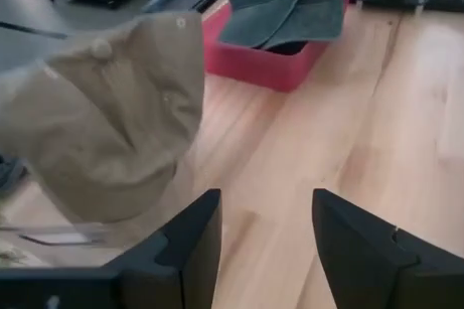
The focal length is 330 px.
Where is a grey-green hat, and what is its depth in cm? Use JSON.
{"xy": [287, 0], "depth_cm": 49.2}
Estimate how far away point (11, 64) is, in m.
2.580
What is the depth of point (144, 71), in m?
0.299
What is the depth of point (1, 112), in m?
0.214
